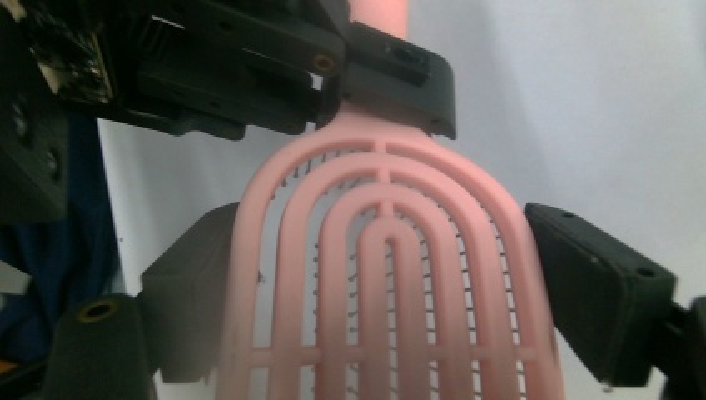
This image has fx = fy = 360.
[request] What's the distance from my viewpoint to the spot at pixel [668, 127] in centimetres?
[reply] 16.4
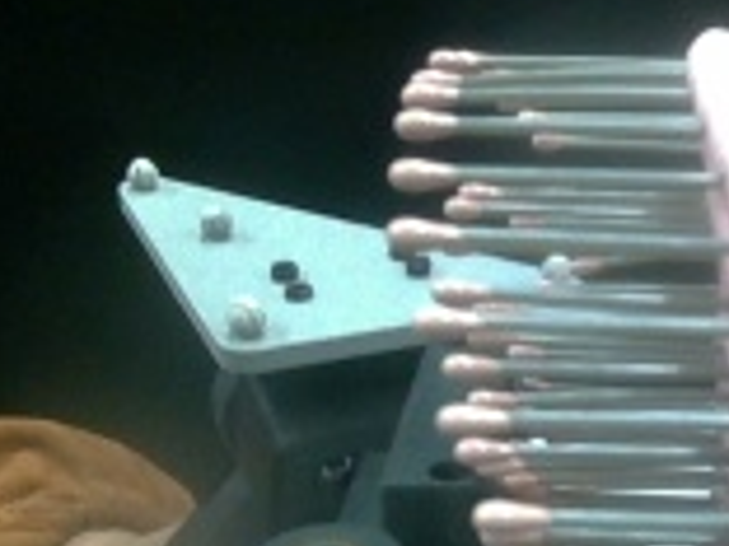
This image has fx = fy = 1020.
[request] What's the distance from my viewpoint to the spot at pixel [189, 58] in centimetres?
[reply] 120.1
